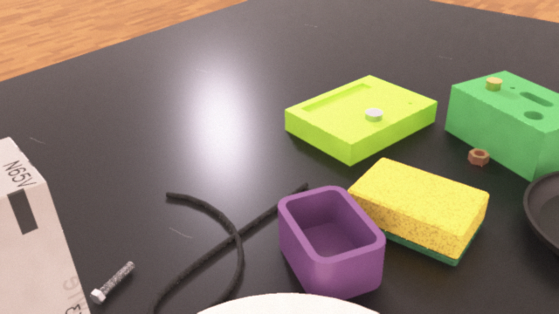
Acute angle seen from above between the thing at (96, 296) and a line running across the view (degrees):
63
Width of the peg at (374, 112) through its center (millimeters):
18
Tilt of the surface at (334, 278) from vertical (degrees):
0
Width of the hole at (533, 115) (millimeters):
17
